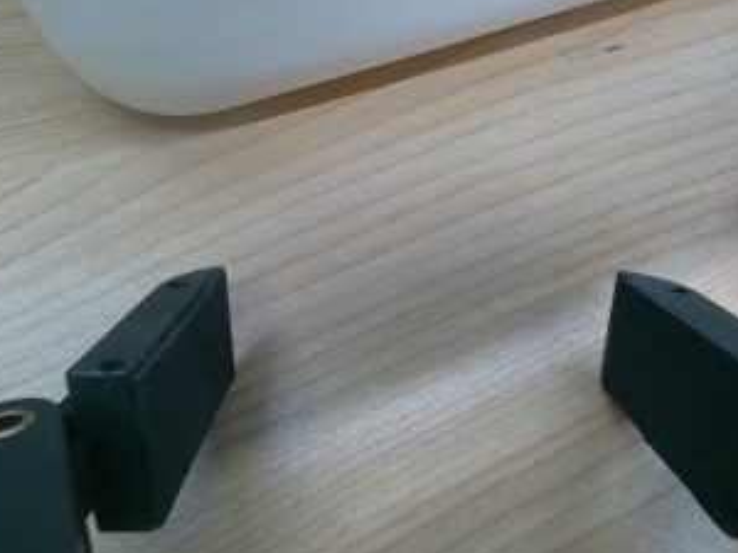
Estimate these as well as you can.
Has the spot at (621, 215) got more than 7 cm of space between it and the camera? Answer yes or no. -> yes
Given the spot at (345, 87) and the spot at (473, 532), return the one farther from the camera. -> spot at (345, 87)
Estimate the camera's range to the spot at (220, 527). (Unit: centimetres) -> 9.2
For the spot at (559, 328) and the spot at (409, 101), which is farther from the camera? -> spot at (409, 101)
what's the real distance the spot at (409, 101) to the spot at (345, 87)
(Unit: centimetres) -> 1.8
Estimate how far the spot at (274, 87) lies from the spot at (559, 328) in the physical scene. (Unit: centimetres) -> 8.5
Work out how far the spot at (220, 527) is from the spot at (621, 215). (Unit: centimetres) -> 10.6
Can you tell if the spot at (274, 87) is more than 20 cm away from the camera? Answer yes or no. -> no
